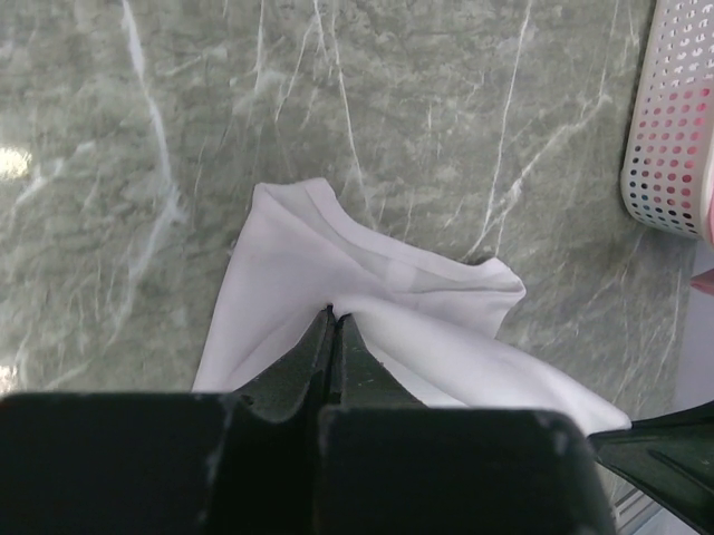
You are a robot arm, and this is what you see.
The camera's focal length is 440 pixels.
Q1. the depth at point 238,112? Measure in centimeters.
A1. 23.0 cm or so.

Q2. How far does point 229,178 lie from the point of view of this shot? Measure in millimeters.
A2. 235 mm or so.

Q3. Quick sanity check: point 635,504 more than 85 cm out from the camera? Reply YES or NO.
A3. NO.

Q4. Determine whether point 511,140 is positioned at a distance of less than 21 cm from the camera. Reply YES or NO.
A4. NO.

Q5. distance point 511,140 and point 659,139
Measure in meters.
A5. About 0.159 m apart.

